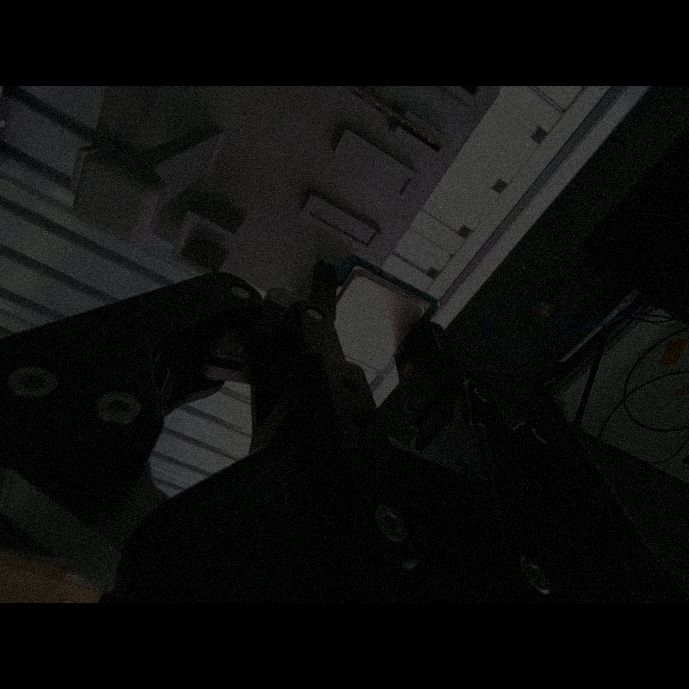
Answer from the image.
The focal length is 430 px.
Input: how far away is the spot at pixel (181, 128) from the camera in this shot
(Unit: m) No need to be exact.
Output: 0.28m
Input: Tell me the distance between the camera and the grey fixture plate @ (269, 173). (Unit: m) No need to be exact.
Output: 0.30m
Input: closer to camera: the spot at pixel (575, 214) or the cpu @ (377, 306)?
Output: the cpu @ (377, 306)
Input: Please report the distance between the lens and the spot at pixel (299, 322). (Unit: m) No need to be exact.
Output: 0.10m
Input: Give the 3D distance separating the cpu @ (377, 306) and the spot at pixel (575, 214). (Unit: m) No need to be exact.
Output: 1.24m
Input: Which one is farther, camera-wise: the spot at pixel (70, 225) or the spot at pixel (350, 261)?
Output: the spot at pixel (70, 225)
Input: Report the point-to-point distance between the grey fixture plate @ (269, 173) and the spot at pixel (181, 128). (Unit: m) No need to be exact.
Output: 0.06m
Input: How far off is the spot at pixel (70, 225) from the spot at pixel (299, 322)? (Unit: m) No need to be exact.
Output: 0.31m
